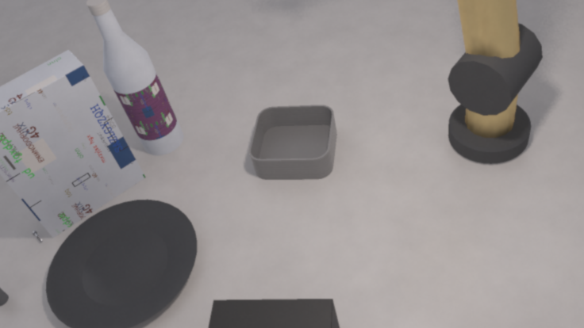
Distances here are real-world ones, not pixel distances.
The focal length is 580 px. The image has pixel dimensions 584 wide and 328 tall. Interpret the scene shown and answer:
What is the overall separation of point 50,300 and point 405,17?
857 millimetres

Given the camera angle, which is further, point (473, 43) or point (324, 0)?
point (324, 0)

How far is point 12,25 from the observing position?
1466 mm

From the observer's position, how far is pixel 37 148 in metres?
0.860

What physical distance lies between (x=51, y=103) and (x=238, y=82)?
40.8 cm

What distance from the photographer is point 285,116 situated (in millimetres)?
1024

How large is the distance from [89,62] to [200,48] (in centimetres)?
25.7

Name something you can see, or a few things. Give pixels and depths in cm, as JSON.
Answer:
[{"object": "bottle", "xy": [136, 83], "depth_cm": 93.2}, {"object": "box", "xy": [53, 142], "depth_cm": 87.1}, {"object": "tray", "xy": [293, 142], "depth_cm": 101.2}, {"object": "plate", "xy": [121, 266], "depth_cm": 89.4}]

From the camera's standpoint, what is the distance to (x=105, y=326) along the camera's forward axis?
0.816 meters

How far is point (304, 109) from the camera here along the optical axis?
1.006 metres

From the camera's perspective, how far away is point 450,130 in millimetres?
928

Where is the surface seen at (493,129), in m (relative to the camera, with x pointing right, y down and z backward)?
(0.309, -0.053, -0.884)

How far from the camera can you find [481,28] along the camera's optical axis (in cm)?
76.5

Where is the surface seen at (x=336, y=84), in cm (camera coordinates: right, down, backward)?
(8.6, -15.2, -110.0)

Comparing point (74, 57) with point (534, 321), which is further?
point (74, 57)

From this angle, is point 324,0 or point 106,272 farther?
point 324,0

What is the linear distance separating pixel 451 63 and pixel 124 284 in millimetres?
697

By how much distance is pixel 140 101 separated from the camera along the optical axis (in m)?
0.958
